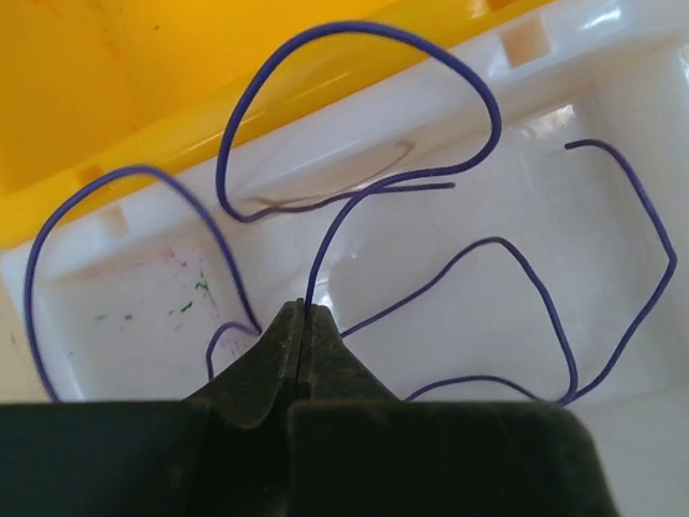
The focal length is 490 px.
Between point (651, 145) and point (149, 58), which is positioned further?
point (149, 58)

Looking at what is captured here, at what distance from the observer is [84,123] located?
14.6 centimetres

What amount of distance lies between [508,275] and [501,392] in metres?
0.042

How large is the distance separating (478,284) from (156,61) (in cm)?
13.9

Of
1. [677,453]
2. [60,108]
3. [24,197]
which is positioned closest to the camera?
[24,197]

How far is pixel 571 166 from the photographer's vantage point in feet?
0.492

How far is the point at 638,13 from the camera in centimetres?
9.7

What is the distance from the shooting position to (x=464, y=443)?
0.032m

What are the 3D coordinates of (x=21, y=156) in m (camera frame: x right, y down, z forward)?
(-0.084, -0.027, 0.122)

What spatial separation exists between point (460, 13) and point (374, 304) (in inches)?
3.87

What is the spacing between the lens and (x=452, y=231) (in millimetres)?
160

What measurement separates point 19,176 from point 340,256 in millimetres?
98

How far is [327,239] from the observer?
17.0cm

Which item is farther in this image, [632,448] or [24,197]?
[632,448]

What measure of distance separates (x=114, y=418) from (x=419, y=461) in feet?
0.068

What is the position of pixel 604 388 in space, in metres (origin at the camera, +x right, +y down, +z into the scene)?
(0.087, 0.043, 0.164)

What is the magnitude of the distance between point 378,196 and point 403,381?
67mm

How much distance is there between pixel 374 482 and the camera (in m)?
0.031

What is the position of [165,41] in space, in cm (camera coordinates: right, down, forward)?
(-6.5, -7.8, 17.2)

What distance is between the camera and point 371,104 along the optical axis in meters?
0.103

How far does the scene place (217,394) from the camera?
0.258ft

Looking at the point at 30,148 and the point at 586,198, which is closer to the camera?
the point at 30,148

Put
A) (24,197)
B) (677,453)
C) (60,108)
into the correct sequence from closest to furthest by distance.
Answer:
(24,197), (60,108), (677,453)
